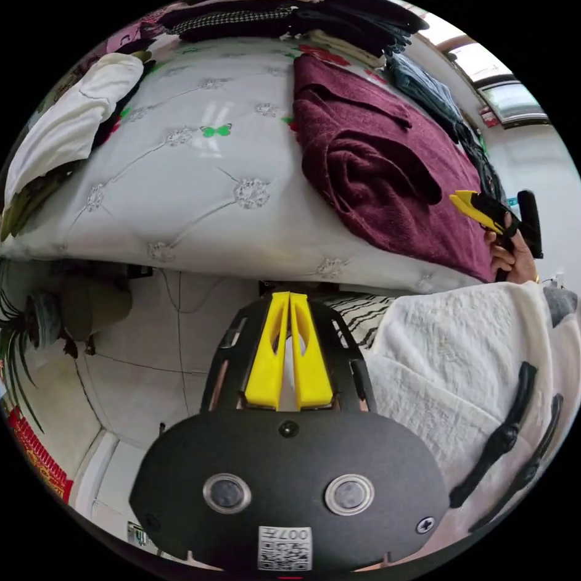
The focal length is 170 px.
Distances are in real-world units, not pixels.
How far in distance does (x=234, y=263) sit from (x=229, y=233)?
0.05m

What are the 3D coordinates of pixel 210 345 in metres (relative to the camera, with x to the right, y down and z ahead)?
(-0.587, 0.398, 1.151)

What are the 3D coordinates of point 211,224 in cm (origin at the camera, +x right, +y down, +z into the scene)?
(-9.4, -7.9, 18.7)

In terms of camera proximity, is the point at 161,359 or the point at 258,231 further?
the point at 161,359

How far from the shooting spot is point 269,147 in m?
0.19

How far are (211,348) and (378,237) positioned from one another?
1.26m

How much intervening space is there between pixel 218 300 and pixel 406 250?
3.843 feet

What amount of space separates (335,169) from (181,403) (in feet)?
5.30

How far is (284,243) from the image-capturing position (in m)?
0.22

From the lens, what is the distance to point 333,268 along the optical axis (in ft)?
0.85

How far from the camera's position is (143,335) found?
3.348 ft

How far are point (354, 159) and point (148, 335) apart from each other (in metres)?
1.53

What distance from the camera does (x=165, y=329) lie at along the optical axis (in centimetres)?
108.2

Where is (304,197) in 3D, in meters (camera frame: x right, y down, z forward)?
(0.019, -0.122, 0.209)

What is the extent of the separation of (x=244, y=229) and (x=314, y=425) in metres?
0.20

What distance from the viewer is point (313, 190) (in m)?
0.21

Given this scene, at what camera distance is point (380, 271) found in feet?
0.93

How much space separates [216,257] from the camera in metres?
0.22

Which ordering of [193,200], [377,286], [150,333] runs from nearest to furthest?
[193,200]
[377,286]
[150,333]

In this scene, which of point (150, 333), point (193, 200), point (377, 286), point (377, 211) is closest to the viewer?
point (193, 200)

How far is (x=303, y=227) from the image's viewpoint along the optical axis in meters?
0.22

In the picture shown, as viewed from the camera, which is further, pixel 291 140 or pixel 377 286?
pixel 377 286

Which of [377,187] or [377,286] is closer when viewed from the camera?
[377,187]
